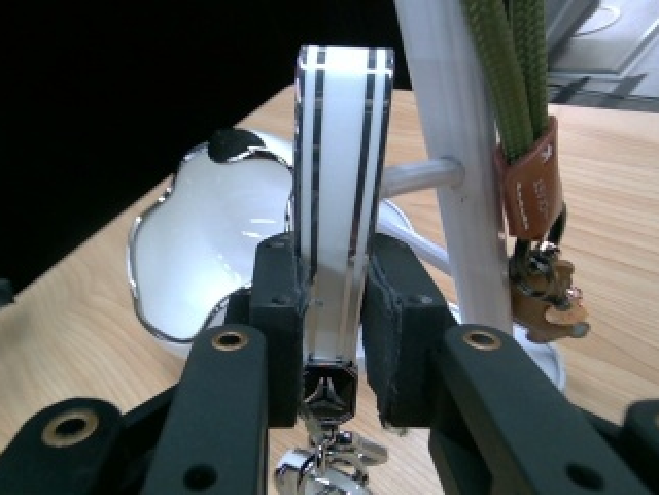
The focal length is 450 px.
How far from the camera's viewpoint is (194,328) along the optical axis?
0.257 m

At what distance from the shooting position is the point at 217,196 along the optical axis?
0.282 meters

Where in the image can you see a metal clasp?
(326, 465)

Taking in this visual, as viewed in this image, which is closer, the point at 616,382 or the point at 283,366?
the point at 283,366

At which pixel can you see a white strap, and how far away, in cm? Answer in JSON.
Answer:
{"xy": [342, 155], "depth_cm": 8.2}

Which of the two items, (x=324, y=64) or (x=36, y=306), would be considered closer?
(x=324, y=64)

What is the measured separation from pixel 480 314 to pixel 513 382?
0.117 metres

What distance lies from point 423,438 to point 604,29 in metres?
1.834

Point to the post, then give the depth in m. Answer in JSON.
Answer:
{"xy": [458, 155], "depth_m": 0.125}

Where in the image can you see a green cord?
[505, 62]

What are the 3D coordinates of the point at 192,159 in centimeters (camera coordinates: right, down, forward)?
(-8.3, -5.3, 26.4)

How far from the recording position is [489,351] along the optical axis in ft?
0.230

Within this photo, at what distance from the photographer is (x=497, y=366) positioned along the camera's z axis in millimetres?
67

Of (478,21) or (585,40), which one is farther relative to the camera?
(585,40)

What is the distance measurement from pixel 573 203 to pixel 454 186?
192 mm

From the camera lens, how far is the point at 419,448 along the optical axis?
211 mm

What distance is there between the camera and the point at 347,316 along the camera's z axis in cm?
9.7

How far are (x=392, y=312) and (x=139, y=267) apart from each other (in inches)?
8.71

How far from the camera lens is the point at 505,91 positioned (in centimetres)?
10.8

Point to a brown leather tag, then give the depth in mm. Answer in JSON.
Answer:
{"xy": [530, 190], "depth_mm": 128}

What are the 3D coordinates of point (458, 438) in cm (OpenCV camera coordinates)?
(2.1, 3.1, 7.5)

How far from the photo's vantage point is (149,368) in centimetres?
30.3
